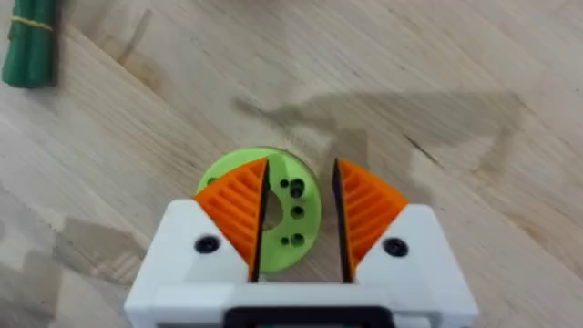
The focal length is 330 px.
Input: So how far is the surface at column 559, row 95 from the surface at column 412, row 104? A rough figure will do.
Output: 10 cm
Input: So how far is the surface at column 76, row 51 from the surface at column 209, row 51? A rough figure will do.
Output: 10 cm
Input: So how far is the surface at column 252, row 218 from the surface at column 393, row 174? A rough figure will do.
Output: 14 cm
